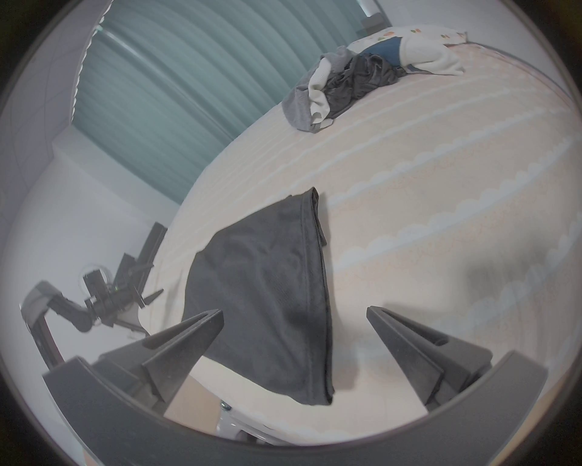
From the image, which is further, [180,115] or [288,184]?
[180,115]

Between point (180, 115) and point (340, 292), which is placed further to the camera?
point (180, 115)

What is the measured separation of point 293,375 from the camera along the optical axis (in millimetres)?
103

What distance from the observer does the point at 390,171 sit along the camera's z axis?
0.495 ft

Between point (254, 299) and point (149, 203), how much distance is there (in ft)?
9.276

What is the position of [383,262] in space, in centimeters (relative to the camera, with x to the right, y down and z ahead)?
(7.6, 2.4, 11.7)

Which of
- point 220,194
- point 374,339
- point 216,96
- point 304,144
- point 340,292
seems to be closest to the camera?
point 374,339

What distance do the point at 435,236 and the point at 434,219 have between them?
1.6 centimetres

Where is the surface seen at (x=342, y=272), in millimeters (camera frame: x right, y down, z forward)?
(46, 35, 135)

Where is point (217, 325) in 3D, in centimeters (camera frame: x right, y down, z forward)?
(-4.4, 5.6, 8.2)

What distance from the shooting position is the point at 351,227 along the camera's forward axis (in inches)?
5.98

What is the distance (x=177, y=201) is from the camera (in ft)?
7.423

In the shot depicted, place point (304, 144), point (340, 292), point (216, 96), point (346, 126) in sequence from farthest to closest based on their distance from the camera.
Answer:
1. point (216, 96)
2. point (304, 144)
3. point (346, 126)
4. point (340, 292)

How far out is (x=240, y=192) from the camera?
38.4cm

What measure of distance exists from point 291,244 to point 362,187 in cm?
10.3

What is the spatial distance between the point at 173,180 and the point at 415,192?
2652 millimetres

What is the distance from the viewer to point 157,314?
415mm

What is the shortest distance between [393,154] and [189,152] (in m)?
2.137

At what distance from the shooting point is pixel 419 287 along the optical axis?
9.1cm

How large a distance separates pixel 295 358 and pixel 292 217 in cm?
14.9

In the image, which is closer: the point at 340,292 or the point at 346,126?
the point at 340,292

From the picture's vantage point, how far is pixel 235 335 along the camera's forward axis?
6.07 inches

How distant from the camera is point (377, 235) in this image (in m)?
0.131
